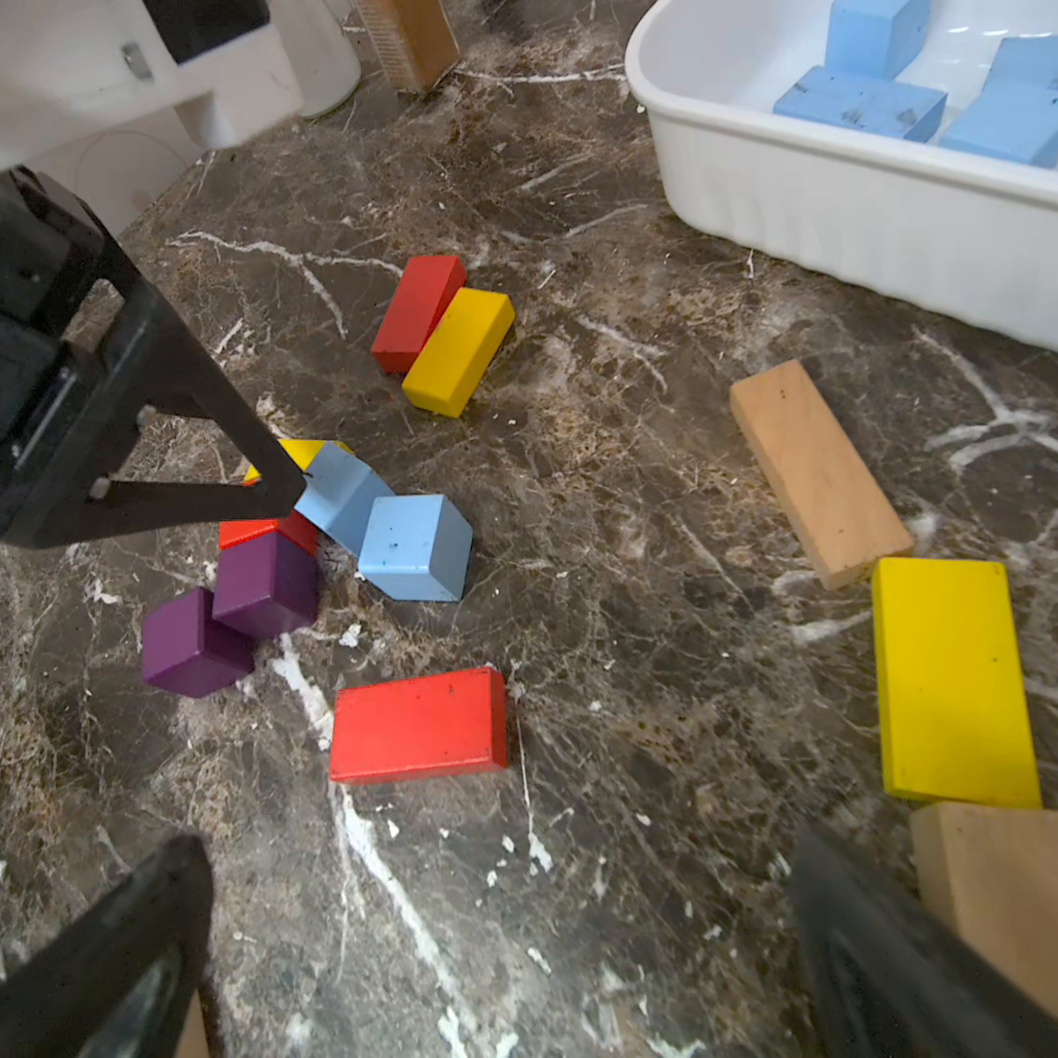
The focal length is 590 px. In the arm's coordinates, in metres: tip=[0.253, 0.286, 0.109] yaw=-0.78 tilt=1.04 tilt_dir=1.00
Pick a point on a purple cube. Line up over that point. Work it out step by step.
Purple cube: at (199, 659)
Spot straight below the gripper: (611, 882)
Error right in the picture ≈ -0.149 m
Error up in the picture ≈ 0.069 m
Picture right, in the arm's axes = (cos(yaw), sin(yaw)) = (cos(-0.78), sin(-0.78)) = (0.711, -0.703)
Picture up, in the arm's axes = (-sin(yaw), cos(yaw)) = (0.703, 0.711)
Move = error right × picture right + error up × picture up = -0.149 × (0.711, -0.703) + 0.069 × (0.703, 0.711) = (-0.057, 0.154) m
Target = tip + move = (0.253, 0.286) + (-0.057, 0.154) = (0.196, 0.440) m
Distance to move = √((-0.057)² + 0.154²) = 0.164 m
Lined up already (within 0.02 m)? 0.164 ≥ 0.02, so no
